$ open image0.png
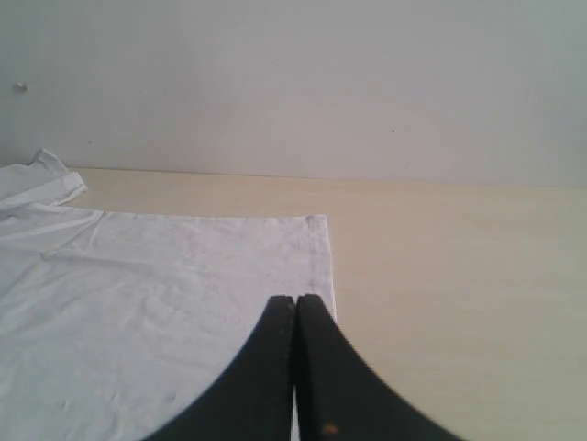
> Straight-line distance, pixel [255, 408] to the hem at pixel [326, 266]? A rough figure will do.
424 mm
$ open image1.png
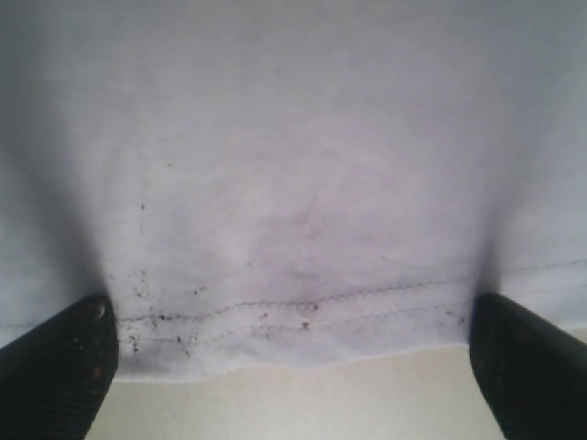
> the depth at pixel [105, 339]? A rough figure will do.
112 mm
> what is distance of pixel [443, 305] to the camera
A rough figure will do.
124 mm
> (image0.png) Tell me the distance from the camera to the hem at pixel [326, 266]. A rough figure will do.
489 mm
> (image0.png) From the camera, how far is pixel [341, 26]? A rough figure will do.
565 mm
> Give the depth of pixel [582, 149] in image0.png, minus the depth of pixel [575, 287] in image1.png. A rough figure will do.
504 mm
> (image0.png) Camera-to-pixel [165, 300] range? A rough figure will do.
439 mm
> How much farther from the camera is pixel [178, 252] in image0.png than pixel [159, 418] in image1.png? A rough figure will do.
367 mm
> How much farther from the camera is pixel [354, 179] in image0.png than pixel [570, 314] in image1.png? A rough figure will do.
568 mm
